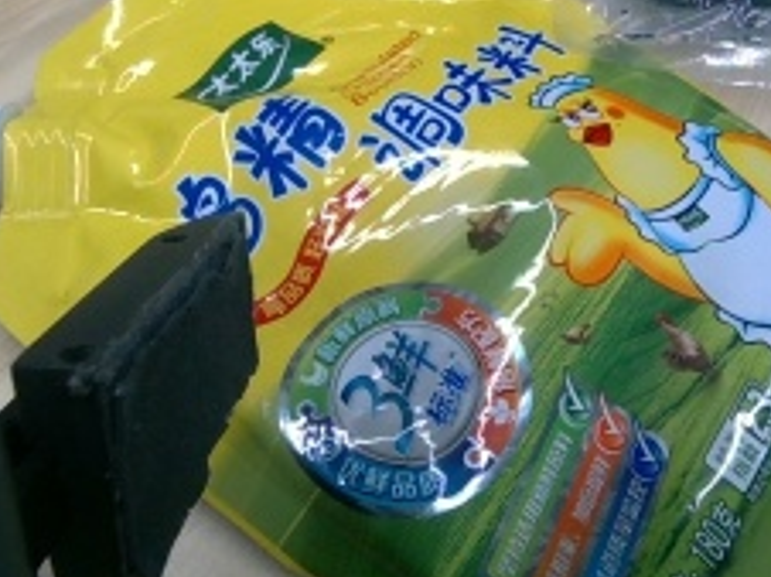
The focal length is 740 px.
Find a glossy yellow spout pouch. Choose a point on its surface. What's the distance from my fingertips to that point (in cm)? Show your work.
Where the fingertips would meet: at (533, 257), depth ≈ 11.4 cm
Glossy yellow spout pouch: at (431, 223), depth ≈ 14.8 cm
Ahead = object depth − fingertip depth = 14.8 − 11.4 = 3.4 cm
Right of the fingertips ≈ -1.7 cm
Down from the fingertips ≈ -0.5 cm
Straight-line distance = √(ahead² + right² + down²) = √(3.4² + (-1.7)² + (-0.5)²) = 3.8 cm
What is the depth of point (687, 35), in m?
0.204
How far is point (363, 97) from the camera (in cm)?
16.5
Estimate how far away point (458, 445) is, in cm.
12.3
